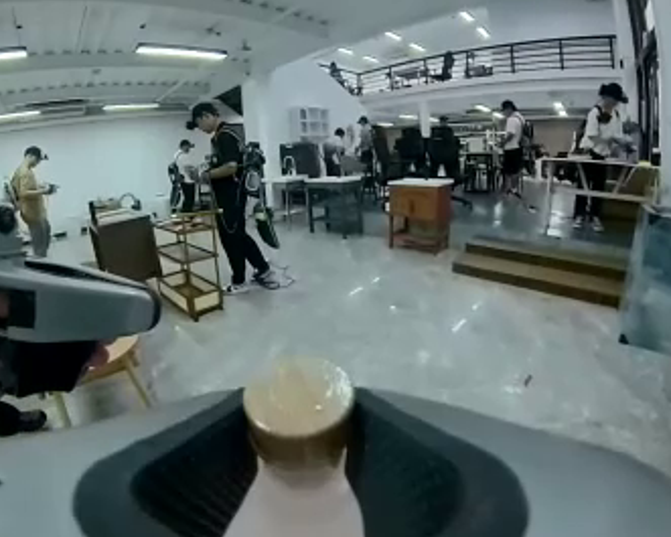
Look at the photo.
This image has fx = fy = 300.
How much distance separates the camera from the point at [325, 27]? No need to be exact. 327 centimetres
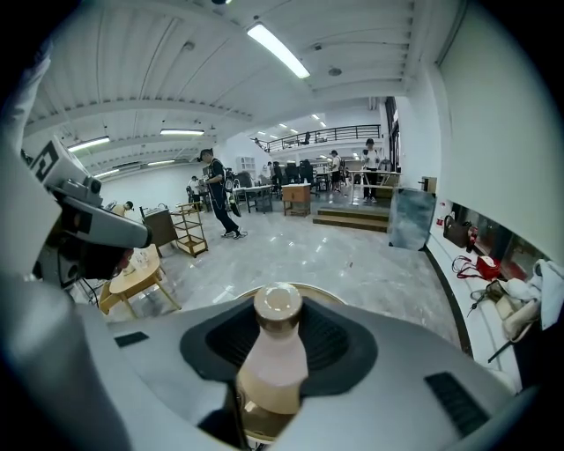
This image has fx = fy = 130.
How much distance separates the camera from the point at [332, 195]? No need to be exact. 408 centimetres
